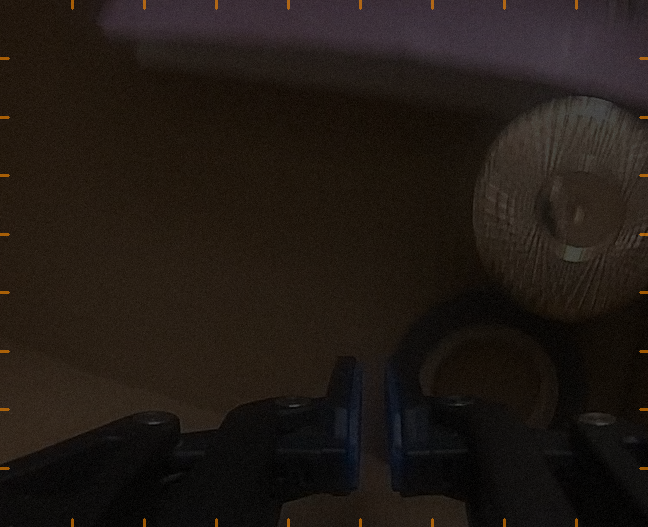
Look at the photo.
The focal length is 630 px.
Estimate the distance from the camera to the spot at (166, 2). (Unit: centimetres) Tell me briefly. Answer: 20.8 cm, roughly.
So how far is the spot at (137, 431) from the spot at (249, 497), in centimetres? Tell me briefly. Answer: Close to 2.6 cm.
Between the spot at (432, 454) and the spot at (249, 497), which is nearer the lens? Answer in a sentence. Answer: It looks like the spot at (249, 497) is nearer.
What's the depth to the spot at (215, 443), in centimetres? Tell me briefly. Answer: Close to 9.1 cm.
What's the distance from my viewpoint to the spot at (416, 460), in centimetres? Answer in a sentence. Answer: The spot at (416, 460) sits about 9.9 cm away.
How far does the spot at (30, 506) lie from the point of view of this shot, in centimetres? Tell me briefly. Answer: Somewhere near 6.9 cm.
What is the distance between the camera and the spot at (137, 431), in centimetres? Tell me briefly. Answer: Maybe 9.3 cm.
